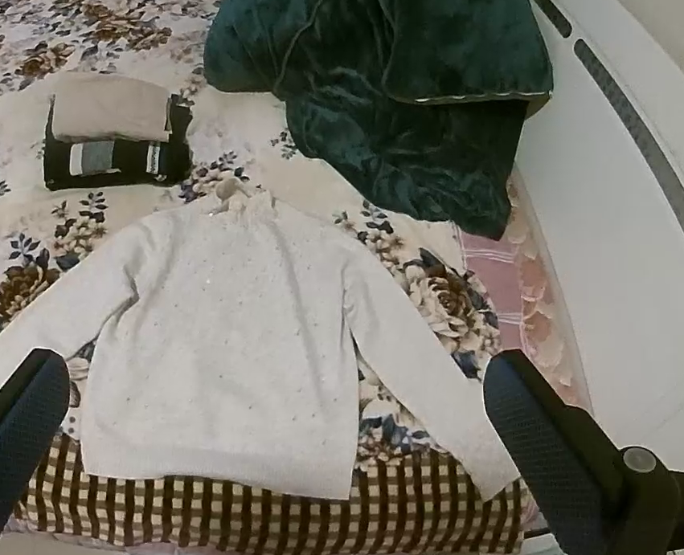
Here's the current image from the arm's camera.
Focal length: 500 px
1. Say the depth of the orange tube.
I can't tell, because I don't see any orange tube.
2. Estimate depth: the white headboard.
0.670 m
